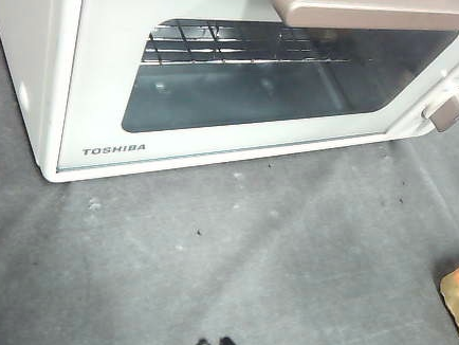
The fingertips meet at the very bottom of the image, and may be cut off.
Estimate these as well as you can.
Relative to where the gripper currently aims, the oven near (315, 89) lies 9.4 cm right and 4.4 cm up.
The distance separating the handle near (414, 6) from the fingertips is 19.4 cm.
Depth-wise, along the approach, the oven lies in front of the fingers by 36.2 cm.
